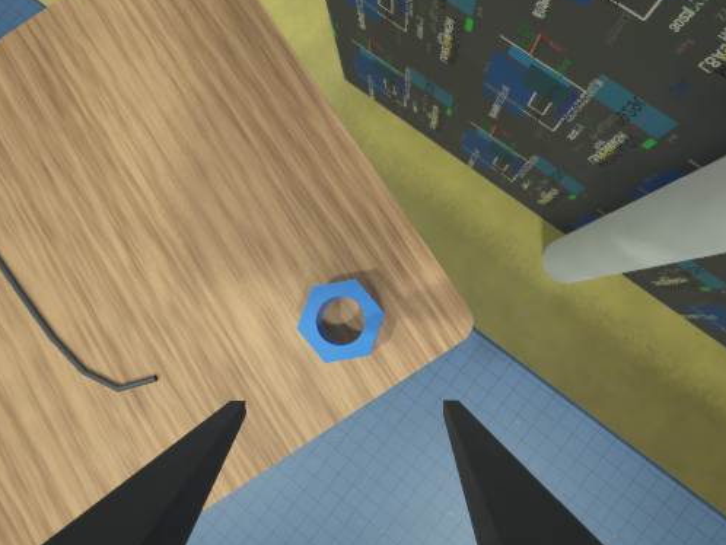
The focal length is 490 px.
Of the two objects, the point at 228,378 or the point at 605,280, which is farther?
the point at 605,280

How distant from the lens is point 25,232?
0.281m

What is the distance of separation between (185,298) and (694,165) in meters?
0.546

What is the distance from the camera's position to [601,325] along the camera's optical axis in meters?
0.943

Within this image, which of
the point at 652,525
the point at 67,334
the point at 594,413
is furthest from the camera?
the point at 594,413

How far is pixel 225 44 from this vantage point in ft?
0.925

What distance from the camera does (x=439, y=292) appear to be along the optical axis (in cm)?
25.9

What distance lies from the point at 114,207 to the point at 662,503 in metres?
0.332

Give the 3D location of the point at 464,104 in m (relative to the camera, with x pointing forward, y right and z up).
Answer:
(0.765, 0.160, 0.266)

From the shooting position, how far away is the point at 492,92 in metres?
0.678

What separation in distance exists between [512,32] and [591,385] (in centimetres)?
68.3

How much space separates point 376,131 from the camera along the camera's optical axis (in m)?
1.014

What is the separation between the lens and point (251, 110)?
277 mm

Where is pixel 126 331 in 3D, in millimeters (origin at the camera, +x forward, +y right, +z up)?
(271, -132, -33)

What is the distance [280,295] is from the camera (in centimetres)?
26.6

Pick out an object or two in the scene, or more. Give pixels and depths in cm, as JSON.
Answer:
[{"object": "nut", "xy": [317, 327], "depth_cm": 24.4}]

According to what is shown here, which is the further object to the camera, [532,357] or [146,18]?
[532,357]

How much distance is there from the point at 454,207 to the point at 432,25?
41.4cm
